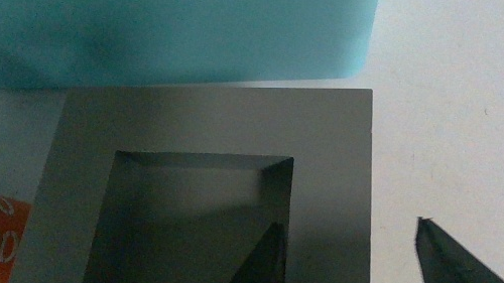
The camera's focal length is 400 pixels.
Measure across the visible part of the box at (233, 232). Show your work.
Actual size ≈ 8.5 cm
Opposite edges: (26, 232), (369, 232)
Size in pixels = 369 - 26 = 343 px
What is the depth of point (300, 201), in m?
0.10
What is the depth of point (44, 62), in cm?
18.2
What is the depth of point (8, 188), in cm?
19.6
